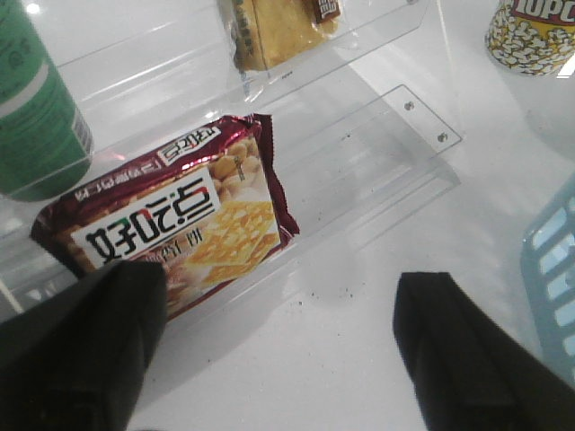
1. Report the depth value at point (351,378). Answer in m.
roughly 0.316 meters
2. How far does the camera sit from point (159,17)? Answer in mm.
roughly 495 millimeters
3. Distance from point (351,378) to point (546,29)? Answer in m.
roughly 0.364 meters
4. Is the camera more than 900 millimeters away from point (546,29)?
no
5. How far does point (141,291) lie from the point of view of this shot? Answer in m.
roughly 0.097 meters
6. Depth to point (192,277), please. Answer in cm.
roughly 29.8 centimeters
